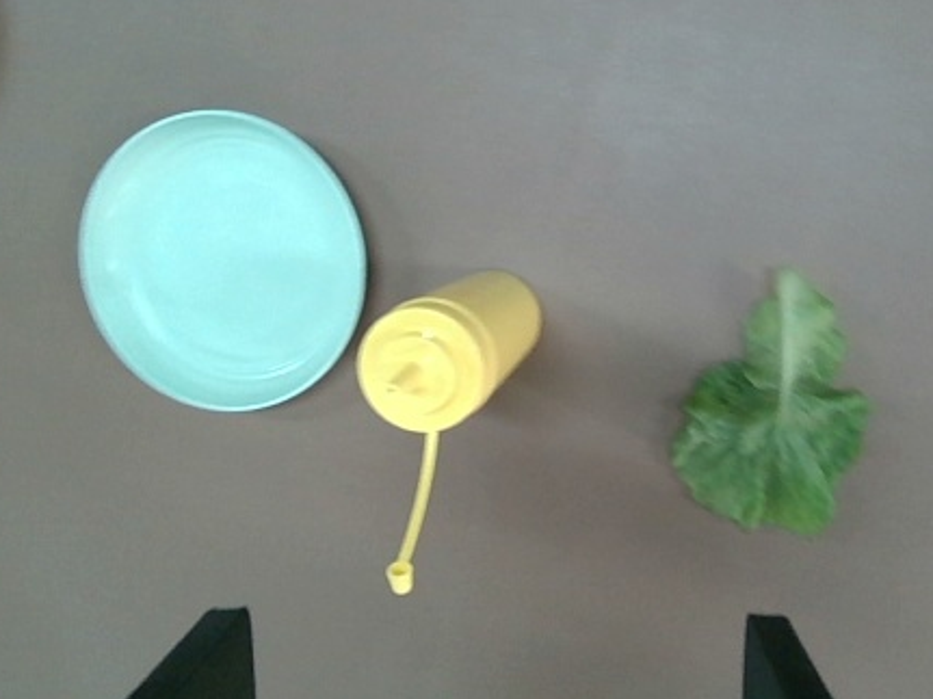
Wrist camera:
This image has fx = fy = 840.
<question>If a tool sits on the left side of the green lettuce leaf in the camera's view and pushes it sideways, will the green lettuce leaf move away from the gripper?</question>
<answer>Yes.</answer>
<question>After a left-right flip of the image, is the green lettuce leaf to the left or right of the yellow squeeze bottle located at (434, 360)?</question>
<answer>Left.</answer>
